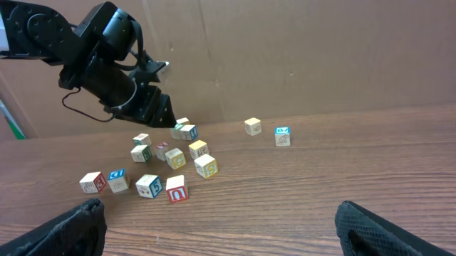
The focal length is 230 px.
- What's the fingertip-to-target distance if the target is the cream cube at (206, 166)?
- 33.4 cm.
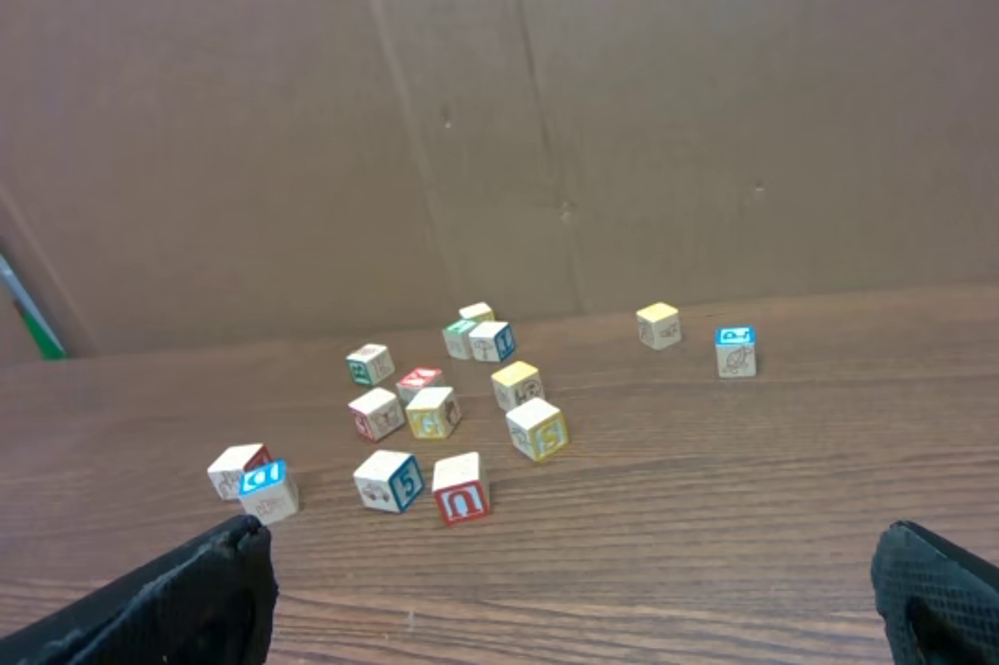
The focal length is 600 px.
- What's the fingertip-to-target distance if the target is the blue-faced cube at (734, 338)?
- 40.1 cm.
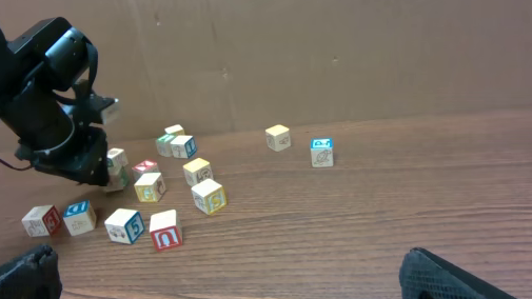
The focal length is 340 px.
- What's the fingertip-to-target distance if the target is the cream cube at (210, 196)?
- 33.4 cm.
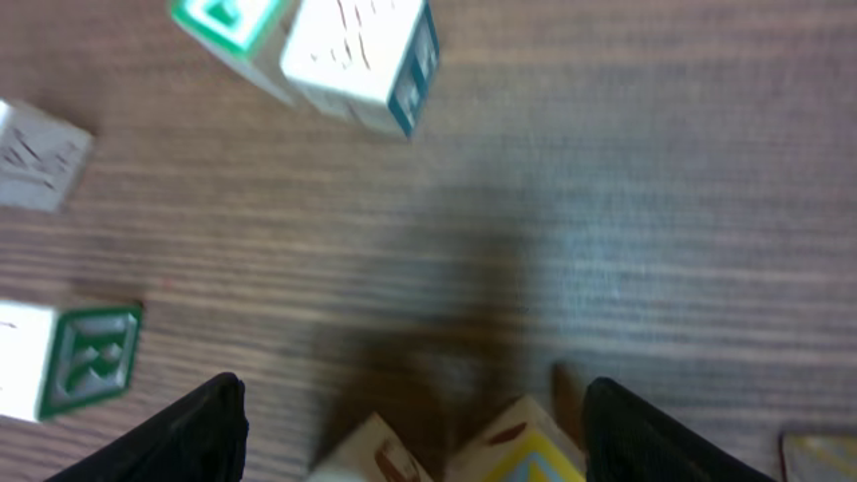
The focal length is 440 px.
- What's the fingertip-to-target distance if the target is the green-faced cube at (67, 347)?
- 10.2 cm.
